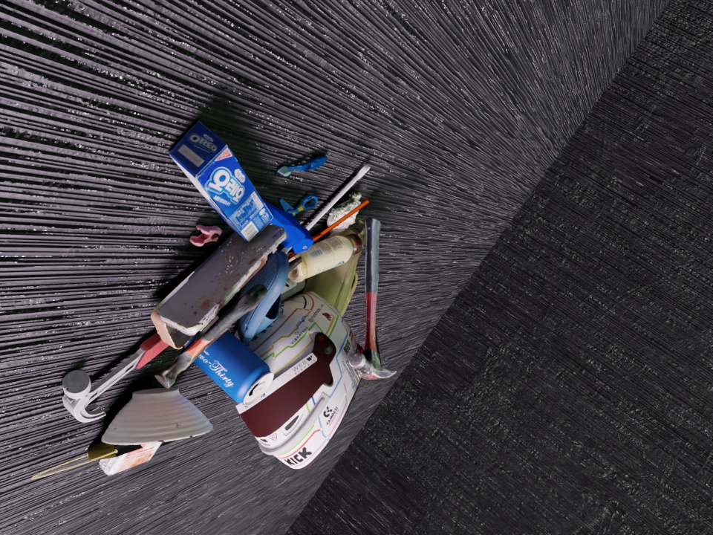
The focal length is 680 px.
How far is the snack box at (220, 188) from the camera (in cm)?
88.6
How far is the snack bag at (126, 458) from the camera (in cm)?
120.2
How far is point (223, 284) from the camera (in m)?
0.943
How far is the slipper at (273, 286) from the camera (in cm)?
112.6
